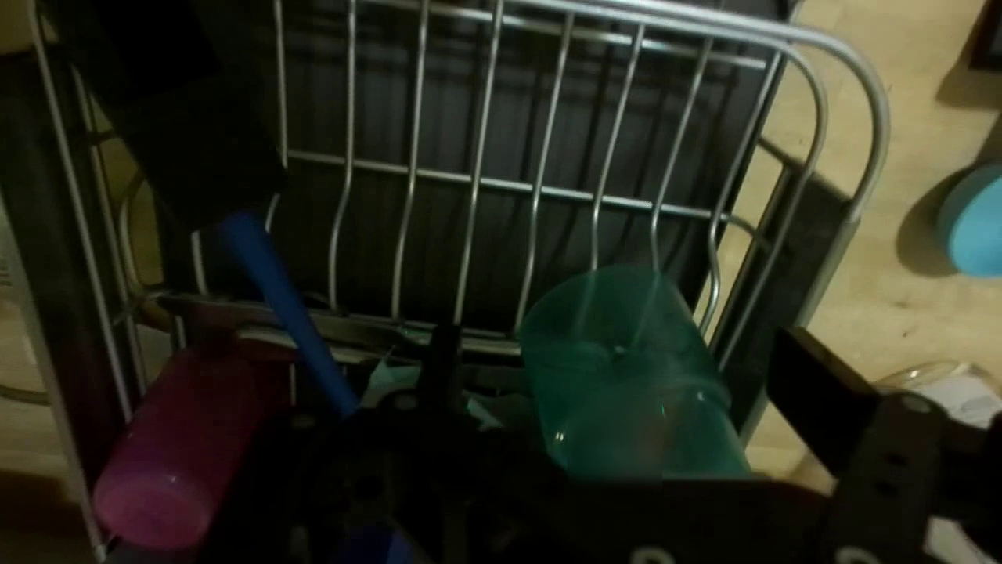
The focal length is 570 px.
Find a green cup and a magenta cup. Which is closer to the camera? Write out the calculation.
Green cup: at (626, 384), depth ≈ 23.3 cm
Magenta cup: at (160, 497), depth ≈ 26.7 cm
Comparison: 23.3 < 26.7
Answer: green cup
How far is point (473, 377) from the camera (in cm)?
32.9
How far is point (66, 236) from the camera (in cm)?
24.7
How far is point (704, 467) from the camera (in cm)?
21.3
